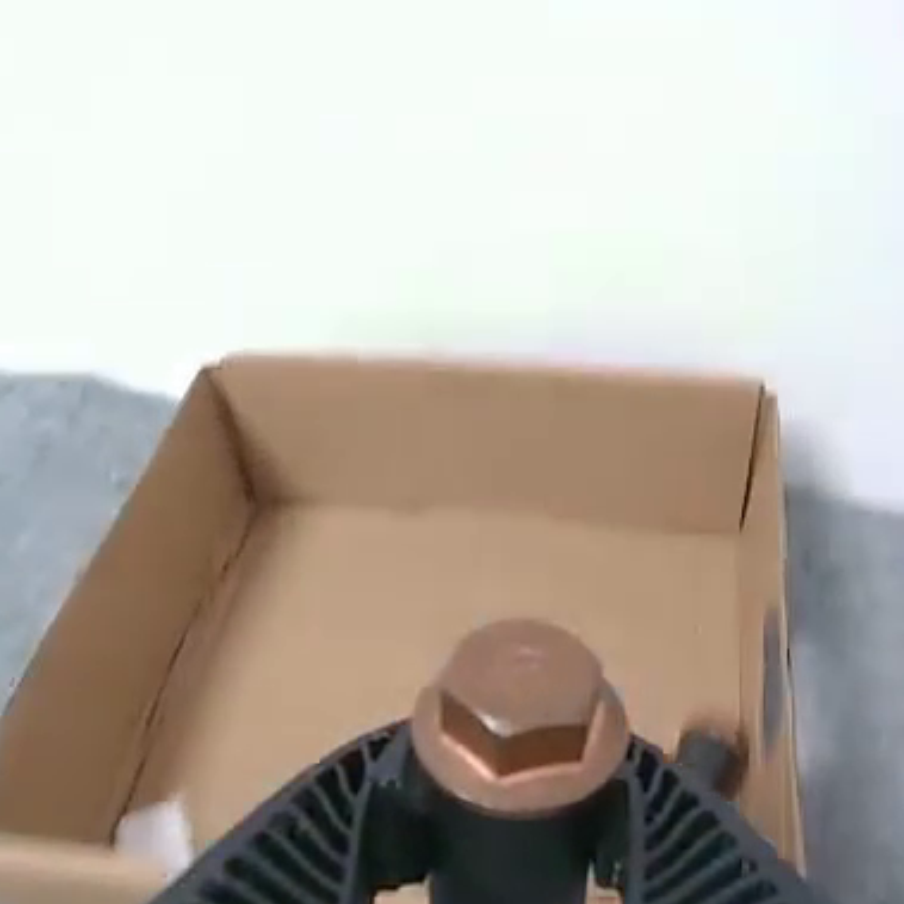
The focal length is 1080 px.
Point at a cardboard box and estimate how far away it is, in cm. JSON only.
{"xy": [327, 518], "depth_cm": 40.2}
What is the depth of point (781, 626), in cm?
30.6
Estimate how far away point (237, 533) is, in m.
0.385
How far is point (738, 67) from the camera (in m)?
0.318
